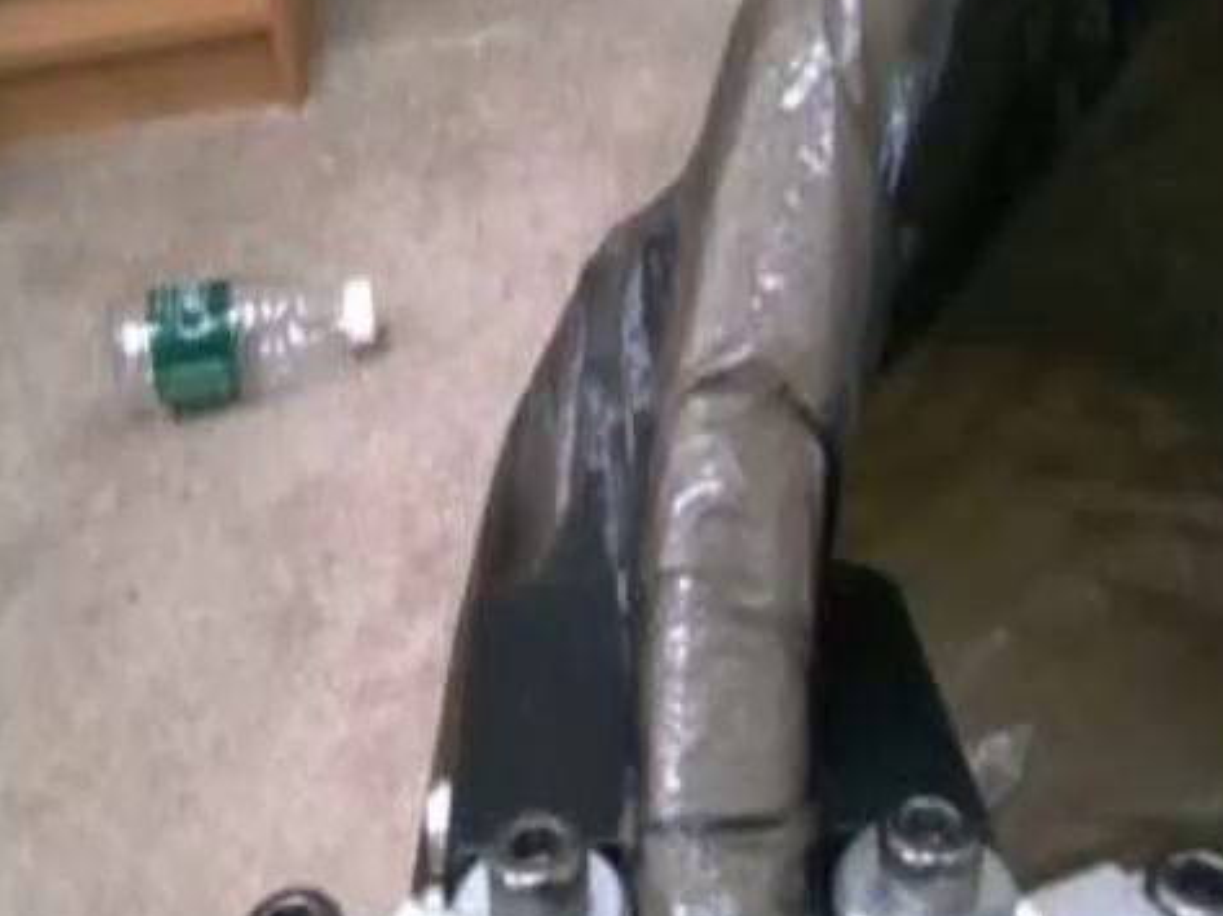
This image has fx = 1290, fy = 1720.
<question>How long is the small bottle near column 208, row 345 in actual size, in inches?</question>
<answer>Around 6.8 inches</answer>
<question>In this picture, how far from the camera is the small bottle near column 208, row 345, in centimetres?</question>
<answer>Around 82.8 centimetres</answer>
